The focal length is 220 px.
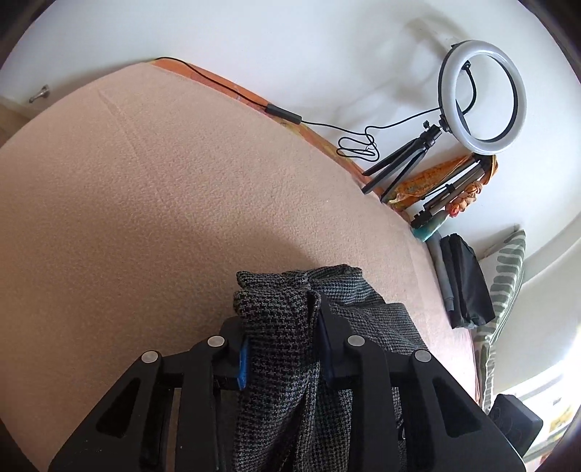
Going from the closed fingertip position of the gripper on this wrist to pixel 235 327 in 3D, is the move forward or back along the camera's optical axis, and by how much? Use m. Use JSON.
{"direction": "back", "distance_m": 0.039}

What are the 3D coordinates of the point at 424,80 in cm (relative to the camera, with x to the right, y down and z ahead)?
(27.8, -32.4, 29.7)

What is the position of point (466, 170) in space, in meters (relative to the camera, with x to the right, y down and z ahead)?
(0.457, -0.178, 0.409)

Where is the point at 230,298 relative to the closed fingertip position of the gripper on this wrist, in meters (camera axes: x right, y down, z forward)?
(-0.038, 0.004, 0.012)

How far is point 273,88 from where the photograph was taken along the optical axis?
35.7 cm

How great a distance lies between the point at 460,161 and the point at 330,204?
40.9 centimetres

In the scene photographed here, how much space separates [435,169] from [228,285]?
1.830 feet

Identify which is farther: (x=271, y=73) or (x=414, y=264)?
(x=414, y=264)

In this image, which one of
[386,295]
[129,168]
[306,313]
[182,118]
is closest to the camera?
[306,313]

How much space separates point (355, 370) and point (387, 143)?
49.6 centimetres

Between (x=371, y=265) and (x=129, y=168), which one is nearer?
(x=129, y=168)

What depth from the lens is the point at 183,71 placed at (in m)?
0.260

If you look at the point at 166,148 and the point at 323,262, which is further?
the point at 323,262

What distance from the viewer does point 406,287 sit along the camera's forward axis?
0.321m

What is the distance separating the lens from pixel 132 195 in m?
0.130

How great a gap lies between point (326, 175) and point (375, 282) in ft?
0.569

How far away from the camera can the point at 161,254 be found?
0.418 feet

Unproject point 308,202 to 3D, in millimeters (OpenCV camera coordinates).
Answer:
(25, -45, 258)

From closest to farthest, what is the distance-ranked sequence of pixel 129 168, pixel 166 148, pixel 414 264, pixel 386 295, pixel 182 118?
pixel 129 168
pixel 166 148
pixel 182 118
pixel 386 295
pixel 414 264

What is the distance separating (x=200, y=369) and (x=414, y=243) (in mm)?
530

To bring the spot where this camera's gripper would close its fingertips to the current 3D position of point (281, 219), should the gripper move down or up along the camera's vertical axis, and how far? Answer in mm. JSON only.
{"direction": "up", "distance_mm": 56}

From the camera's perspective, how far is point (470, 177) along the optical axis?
0.390 m

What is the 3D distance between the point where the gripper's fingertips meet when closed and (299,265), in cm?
6.9

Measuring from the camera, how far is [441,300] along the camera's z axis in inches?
17.14

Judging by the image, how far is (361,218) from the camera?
1.083 feet

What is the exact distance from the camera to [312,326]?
9.6cm

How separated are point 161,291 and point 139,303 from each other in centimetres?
1.7
